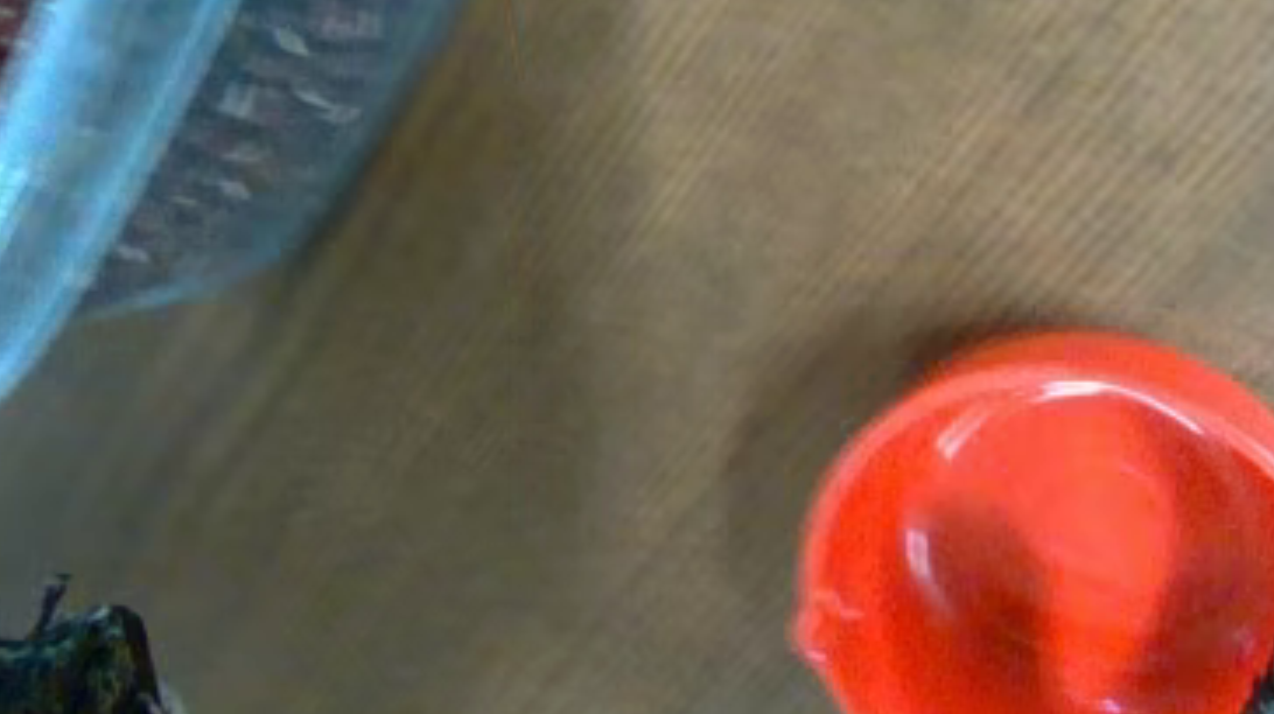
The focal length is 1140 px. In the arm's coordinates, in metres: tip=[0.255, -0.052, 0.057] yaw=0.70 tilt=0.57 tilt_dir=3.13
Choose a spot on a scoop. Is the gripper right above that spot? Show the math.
Scoop: at (1072, 526)
Where the gripper would land: (915, 505)
Gap right in the picture: about 0.019 m
Gap up in the picture: about -0.002 m
Picture right, in the arm's axes = (cos(yaw), sin(yaw)) = (cos(0.70), sin(0.70)) = (0.765, 0.644)
Picture up, in the arm's axes = (-sin(yaw), cos(yaw)) = (-0.644, 0.765)
Move = gap right * picture right + gap up * picture up = 0.019 * (0.765, 0.644) + (-0.002) * (-0.644, 0.765) = (0.016, 0.011) m
New position = tip + move = (0.255, -0.052) + (0.016, 0.011) = (0.271, -0.041) m
Length of the move = sqrt(0.016^2 + 0.011^2) = 0.019 m
Lined up (within 0.02 m)? 0.019 < 0.02, so yes
